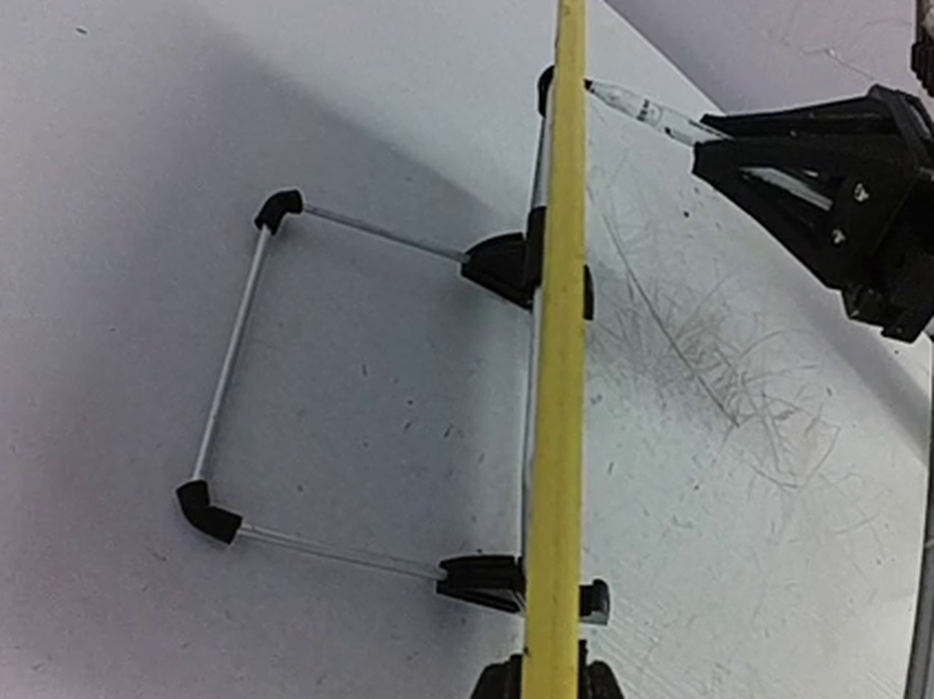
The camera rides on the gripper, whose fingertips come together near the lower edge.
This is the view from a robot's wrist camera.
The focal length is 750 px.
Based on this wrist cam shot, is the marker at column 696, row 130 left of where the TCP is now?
No.
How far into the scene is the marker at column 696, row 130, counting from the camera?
Roughly 28.0 cm from the viewpoint.
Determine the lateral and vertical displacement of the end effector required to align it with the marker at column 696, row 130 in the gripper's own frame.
It's 5.4 cm to the right and 2.9 cm up.
